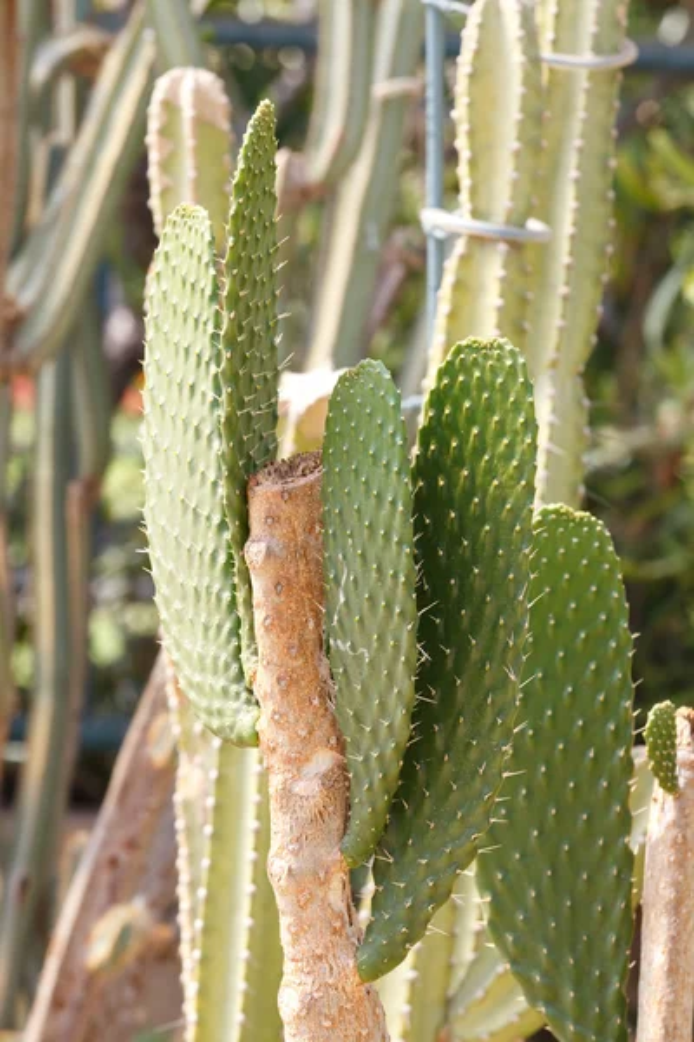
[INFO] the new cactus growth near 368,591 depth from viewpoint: 1.1 m
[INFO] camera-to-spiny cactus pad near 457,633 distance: 1.1 m
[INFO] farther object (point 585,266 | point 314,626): Point 585,266
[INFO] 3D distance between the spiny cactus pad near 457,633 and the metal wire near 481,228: 0.5 m
